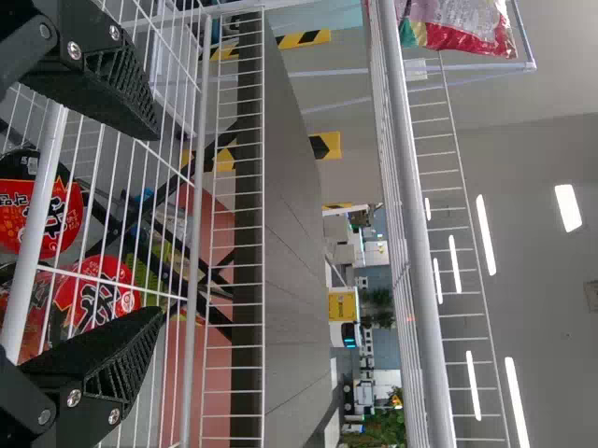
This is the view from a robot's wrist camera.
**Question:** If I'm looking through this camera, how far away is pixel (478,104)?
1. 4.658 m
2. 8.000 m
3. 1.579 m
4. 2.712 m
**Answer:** 3

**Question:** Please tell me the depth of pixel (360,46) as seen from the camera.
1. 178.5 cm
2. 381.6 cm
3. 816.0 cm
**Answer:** 1

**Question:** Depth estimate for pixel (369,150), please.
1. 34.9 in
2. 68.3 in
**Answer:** 2

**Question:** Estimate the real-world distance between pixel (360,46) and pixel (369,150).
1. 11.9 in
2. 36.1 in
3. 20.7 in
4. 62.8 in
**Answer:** 3

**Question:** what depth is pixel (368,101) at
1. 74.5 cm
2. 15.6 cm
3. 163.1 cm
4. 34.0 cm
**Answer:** 3

